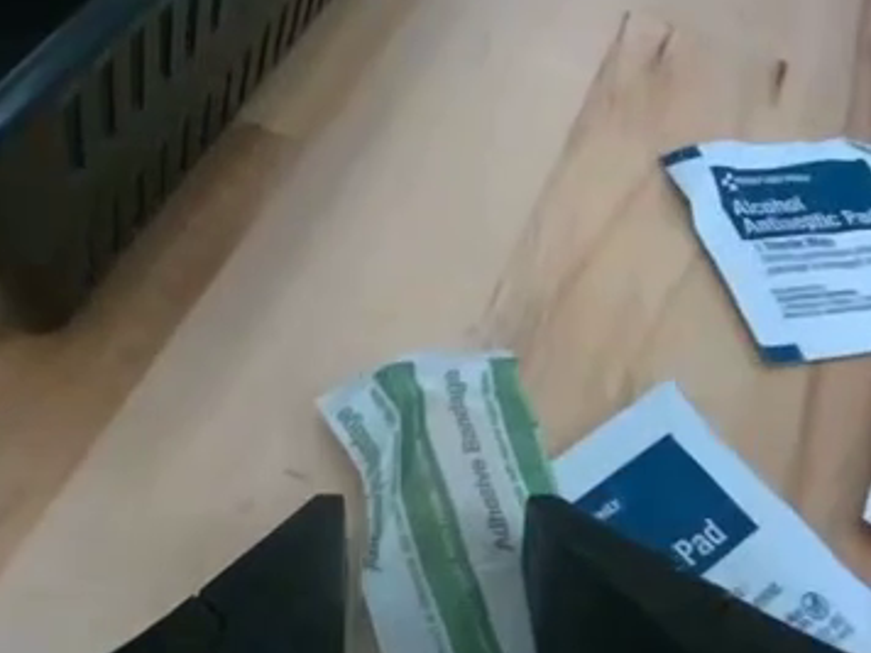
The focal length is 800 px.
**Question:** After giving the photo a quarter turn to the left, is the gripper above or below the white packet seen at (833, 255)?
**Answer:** below

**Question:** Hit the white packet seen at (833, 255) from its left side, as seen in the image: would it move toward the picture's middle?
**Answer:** no

